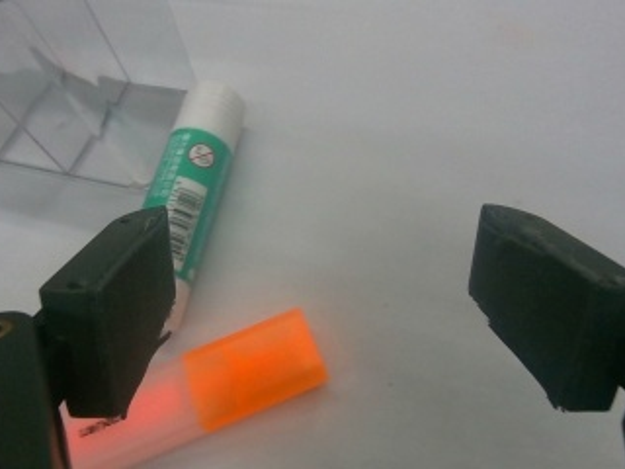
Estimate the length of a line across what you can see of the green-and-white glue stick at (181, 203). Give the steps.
Physical span: about 2.5 cm
Edge pixels: (147, 193), (214, 214)
Span in the image = sqrt((214 - 147)^2 + (214 - 193)^2) = 70 px
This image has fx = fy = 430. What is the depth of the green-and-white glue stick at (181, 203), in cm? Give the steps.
Distance = focal length * physical span / span in the image = 430 * 2.5 / 70 = 15.4 cm
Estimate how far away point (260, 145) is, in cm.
18.5
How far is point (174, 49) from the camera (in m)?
0.17
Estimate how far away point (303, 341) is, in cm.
12.6
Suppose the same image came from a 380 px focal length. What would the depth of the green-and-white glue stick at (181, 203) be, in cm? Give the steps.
Distance = focal length * physical span / span in the image = 380 * 2.5 / 70 = 13.6 cm
